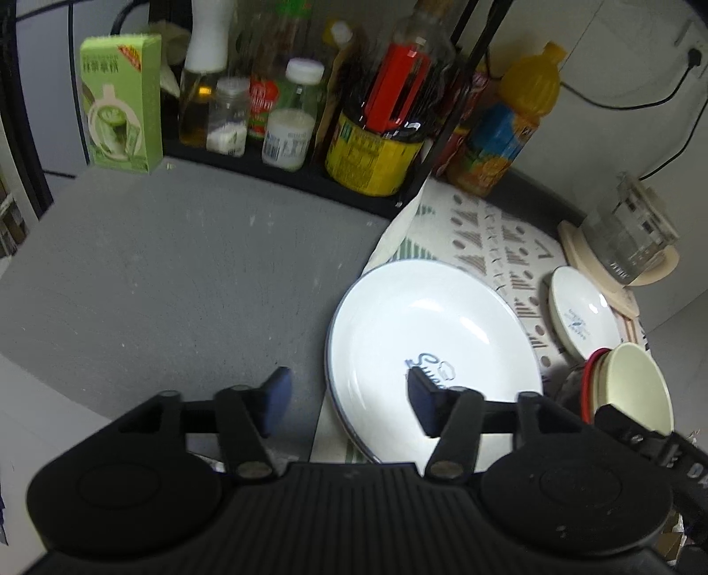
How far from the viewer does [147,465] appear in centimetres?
5.3

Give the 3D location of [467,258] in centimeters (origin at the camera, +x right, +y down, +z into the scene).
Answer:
(14.8, -4.7, 40.0)

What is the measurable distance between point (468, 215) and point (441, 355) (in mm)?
250

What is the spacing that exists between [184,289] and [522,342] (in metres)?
0.33

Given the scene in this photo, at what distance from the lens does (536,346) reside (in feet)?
1.18

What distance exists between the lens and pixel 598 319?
1.380 feet

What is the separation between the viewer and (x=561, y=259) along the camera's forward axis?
486mm

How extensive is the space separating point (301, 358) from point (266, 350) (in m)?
0.03

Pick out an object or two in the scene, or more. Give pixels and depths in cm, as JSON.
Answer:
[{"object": "big white blue-rimmed plate", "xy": [436, 345], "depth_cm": 30.6}, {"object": "bare grey counter", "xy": [186, 274], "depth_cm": 27.8}, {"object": "patterned cloth", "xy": [496, 239], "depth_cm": 45.0}]

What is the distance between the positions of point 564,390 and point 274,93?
45.9 centimetres

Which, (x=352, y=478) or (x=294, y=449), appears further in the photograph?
(x=294, y=449)

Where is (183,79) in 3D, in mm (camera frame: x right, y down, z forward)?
(-195, -252, 287)

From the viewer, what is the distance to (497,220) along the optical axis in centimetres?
47.6

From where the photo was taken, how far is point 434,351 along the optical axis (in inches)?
11.90

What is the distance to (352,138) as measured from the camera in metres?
0.32

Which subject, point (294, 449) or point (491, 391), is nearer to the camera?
point (294, 449)

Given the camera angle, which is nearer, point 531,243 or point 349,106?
point 349,106

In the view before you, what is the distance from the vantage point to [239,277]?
0.29 metres
